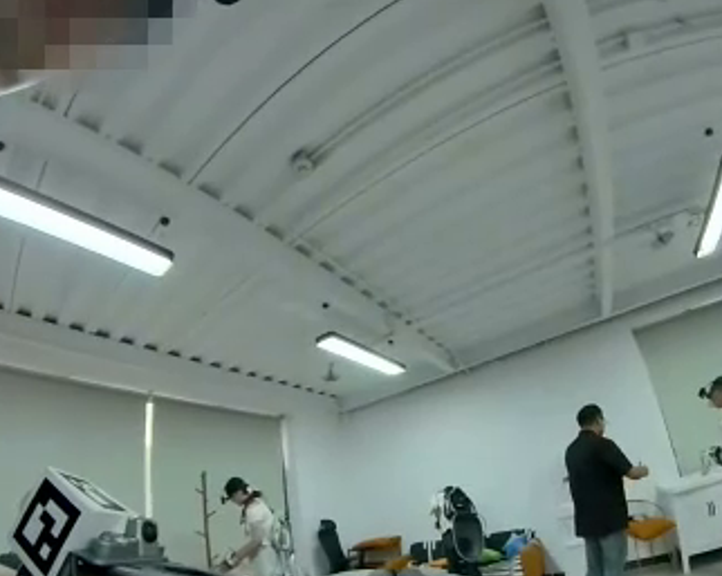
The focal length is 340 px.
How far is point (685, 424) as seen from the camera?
2266 mm

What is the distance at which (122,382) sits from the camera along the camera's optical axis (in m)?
2.796

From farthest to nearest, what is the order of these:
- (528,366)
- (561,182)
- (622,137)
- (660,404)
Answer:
1. (528,366)
2. (660,404)
3. (561,182)
4. (622,137)

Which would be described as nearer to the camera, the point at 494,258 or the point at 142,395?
the point at 494,258

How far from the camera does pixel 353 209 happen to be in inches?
83.59

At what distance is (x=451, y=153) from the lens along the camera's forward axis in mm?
1855

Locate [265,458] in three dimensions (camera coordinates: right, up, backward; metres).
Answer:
(-1.184, -1.930, -3.611)

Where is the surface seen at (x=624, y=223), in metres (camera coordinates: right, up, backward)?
(1.981, 0.641, -2.286)

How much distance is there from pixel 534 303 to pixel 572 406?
3.915 ft

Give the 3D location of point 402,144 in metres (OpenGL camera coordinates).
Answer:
(0.198, 0.746, -1.798)

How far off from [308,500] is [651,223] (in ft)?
14.895

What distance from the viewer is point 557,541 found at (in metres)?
2.396

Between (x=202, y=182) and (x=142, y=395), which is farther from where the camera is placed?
(x=142, y=395)

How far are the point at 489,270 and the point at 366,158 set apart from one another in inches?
56.11

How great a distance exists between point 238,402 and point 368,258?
7.634ft

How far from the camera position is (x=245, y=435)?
11.762 feet

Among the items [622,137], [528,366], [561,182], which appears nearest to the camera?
[622,137]

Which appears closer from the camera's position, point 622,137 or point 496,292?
point 622,137

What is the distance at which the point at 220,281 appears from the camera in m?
2.480

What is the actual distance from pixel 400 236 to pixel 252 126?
1.124m

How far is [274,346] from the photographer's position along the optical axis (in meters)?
3.352

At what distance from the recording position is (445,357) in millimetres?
3702

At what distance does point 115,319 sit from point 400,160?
2482mm
